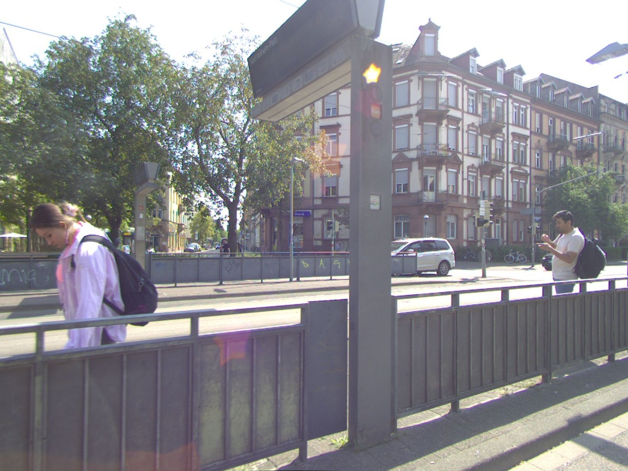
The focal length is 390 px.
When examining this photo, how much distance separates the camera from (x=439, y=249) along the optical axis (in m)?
18.7

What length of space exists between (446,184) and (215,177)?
21883 mm

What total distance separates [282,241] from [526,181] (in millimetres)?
25526

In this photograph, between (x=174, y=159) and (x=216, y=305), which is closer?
(x=216, y=305)

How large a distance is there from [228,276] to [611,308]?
9.73 meters

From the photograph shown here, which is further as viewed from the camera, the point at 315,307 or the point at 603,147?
the point at 603,147

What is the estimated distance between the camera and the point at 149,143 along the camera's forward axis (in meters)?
16.8

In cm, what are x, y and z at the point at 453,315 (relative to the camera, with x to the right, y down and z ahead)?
(278, 154, 783)

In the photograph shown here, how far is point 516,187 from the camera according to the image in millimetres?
39381

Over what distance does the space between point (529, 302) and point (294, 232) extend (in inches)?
1101

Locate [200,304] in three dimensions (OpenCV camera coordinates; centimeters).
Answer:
(-260, 151, 871)

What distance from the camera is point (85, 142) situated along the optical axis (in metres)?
17.6

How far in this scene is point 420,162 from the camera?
32875mm

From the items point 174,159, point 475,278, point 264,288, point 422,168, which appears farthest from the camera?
point 422,168

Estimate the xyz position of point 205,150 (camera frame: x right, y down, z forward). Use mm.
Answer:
(-5777, -4333, 20343)

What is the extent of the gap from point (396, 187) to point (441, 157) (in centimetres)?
424

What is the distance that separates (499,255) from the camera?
32860 millimetres

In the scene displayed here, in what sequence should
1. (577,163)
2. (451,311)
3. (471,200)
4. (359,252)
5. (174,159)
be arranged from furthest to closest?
(577,163), (471,200), (174,159), (451,311), (359,252)

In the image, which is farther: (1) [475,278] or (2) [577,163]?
(2) [577,163]

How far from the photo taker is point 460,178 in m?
34.8

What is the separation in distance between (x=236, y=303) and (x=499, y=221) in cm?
3524

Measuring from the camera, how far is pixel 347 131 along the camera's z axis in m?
2.58

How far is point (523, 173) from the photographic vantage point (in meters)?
40.0
